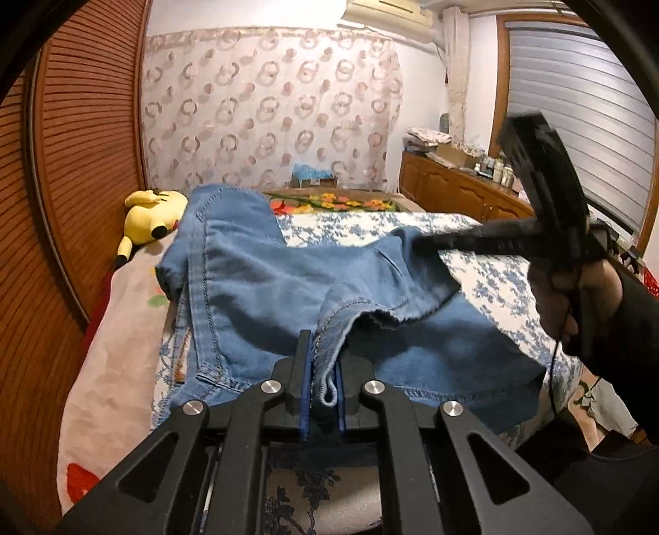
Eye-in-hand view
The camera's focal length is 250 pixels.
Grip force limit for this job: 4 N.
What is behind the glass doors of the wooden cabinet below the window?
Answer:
The cabinet's doors are wooden, not glass.
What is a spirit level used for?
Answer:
Checking whether a surface is level
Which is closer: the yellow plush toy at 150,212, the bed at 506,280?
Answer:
bed
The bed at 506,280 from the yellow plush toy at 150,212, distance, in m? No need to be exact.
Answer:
1.0
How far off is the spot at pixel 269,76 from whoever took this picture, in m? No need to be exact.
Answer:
1.5
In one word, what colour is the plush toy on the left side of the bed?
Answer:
Yellow
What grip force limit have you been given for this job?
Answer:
4 N
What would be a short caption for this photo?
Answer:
Handling clothing on a bed
